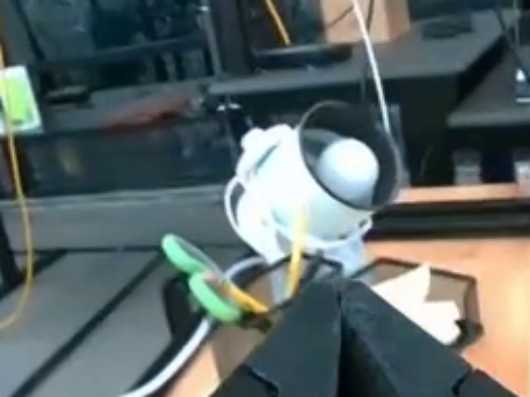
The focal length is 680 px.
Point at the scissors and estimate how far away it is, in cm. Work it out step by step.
Location: (221, 300)
Endpoints: (160, 244), (244, 315)
Apparent size = √((244 - 160)² + (315 - 244)²) = 110 px
Actual size ≈ 7.2 cm
Depth = focal length × actual size / apparent size = 680 × 7.2 / 110 = 44.5 cm
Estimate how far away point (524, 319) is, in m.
0.586
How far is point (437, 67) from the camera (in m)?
1.061
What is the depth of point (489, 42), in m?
1.182
